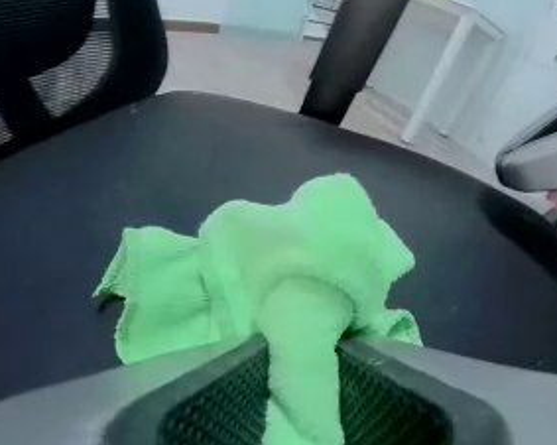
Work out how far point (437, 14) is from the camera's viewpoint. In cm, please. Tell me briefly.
The camera is separated from point (437, 14) by 147.6 cm.
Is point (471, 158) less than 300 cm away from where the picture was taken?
yes
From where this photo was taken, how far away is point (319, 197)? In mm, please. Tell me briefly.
Point (319, 197) is at a depth of 108 mm.
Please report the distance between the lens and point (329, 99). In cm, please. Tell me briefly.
The estimated depth of point (329, 99) from the camera is 26.6 cm.
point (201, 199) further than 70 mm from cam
yes
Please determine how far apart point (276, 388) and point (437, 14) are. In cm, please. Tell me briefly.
The 3D distance between point (276, 388) and point (437, 14) comes to 219.5 cm.
